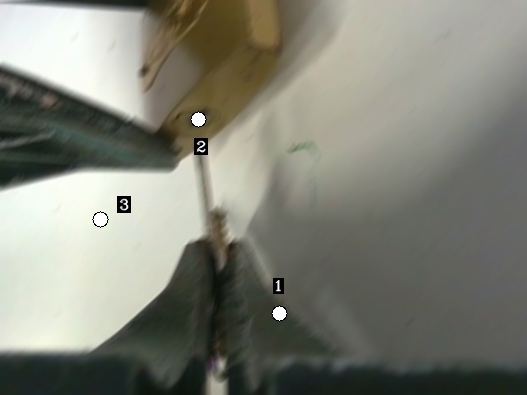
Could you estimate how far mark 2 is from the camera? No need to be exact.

Approximately 15 cm

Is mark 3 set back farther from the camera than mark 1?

Yes

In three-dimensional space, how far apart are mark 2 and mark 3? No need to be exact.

Approximately 11 cm

